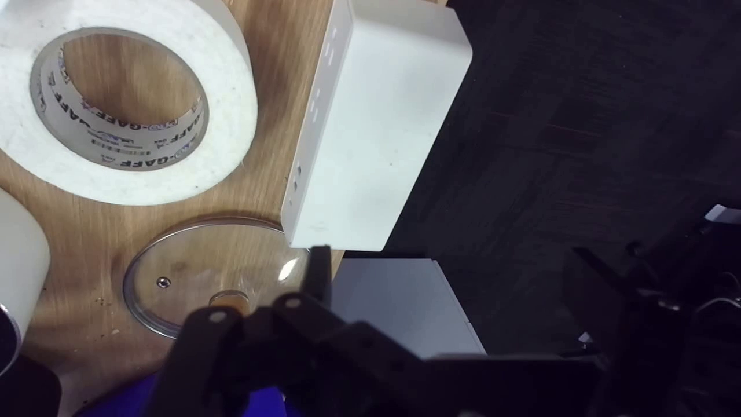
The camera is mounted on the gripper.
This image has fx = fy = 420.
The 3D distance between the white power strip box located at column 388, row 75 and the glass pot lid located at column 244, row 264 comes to 229 millimetres.
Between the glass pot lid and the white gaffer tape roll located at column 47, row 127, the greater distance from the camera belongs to the glass pot lid.
